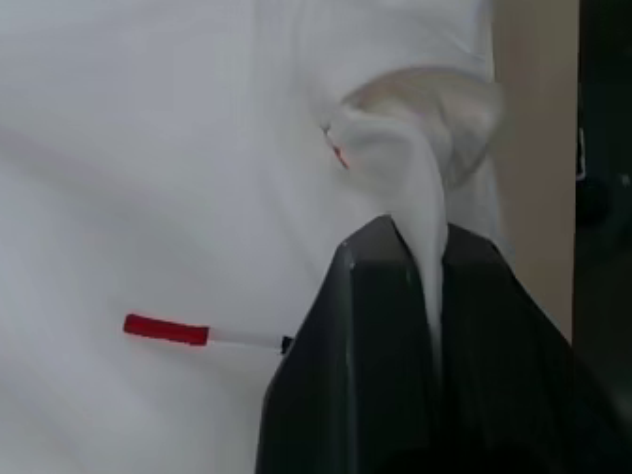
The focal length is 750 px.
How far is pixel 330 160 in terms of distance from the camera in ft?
0.354

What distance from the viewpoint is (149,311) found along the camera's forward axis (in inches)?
4.37

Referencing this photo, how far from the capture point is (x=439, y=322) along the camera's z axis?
0.235 feet

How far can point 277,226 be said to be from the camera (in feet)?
0.382

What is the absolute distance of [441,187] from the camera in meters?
0.084

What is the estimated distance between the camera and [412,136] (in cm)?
8.7

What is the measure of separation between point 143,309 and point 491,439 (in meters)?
0.065

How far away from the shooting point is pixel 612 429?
6.4 centimetres

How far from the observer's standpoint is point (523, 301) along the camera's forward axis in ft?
0.238

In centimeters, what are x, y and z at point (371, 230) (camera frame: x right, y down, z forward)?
(0.6, -0.1, 8.3)

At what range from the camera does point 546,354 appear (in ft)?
0.221

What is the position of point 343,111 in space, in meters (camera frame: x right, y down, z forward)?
(0.004, -0.017, 0.097)

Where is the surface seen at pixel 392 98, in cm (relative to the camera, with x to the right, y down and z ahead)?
(1.0, -1.8, 9.5)
